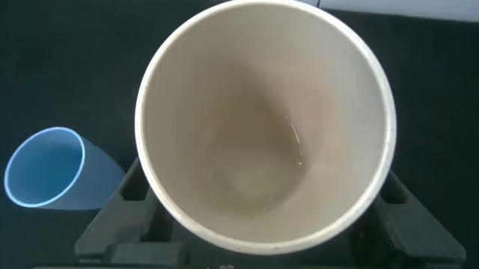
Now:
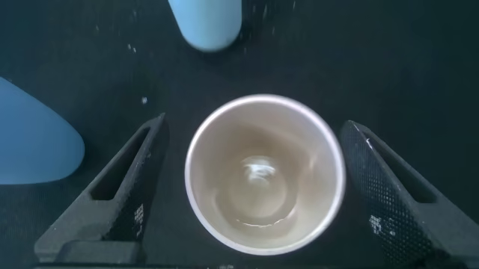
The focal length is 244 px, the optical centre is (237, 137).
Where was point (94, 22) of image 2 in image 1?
[130, 84]
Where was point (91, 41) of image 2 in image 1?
[128, 99]
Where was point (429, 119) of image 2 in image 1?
hidden
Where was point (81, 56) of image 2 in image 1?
[122, 111]
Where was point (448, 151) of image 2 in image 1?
[402, 174]
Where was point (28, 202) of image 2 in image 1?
[87, 223]
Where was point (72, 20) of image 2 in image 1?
[114, 83]
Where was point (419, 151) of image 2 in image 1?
hidden
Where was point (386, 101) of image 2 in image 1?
hidden
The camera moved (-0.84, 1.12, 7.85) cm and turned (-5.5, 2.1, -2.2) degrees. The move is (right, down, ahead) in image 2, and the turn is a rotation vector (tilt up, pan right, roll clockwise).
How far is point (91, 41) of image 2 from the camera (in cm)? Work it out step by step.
In image 1: (128, 99)
Lens distortion: small
Without the rotation = (128, 99) rotated by (5.5, -2.1, 2.2) degrees = (117, 69)
Disparity in y = 69 - 41 = 28 px
Pixels from centre = 69 - 137 = -68 px
Depth = (focal length × move down - pixels from centre × move ahead) / disparity = (244 × 1.12 - (-68) × 7.85) / 28 = (273.28 - (-533.8)) / 28 = 807.08 / 28 = 28.8 cm
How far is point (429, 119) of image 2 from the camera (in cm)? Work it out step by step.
In image 1: hidden, so can't triangulate
Depth by eye ≈ 23.1 cm
